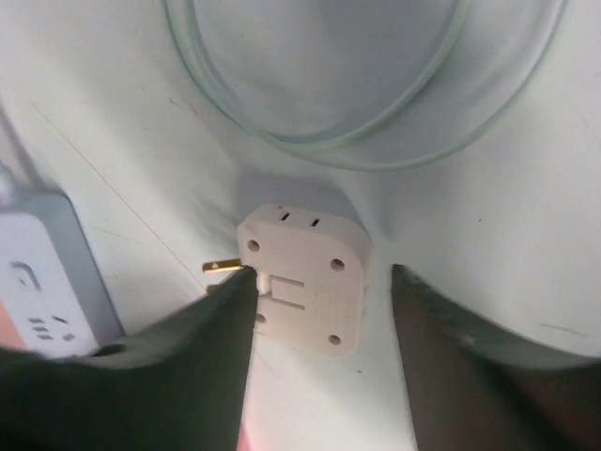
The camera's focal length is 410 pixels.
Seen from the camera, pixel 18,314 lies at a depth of 23.5 centimeters.
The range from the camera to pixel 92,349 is 24.4 centimeters.
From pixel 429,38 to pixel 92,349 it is 24.2 centimeters.
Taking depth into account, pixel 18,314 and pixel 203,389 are 20.5 centimeters apart.
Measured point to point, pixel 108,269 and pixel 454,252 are 19.5 centimeters apart.
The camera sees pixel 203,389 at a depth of 8.4 centimeters.
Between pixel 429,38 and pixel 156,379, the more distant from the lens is pixel 429,38.
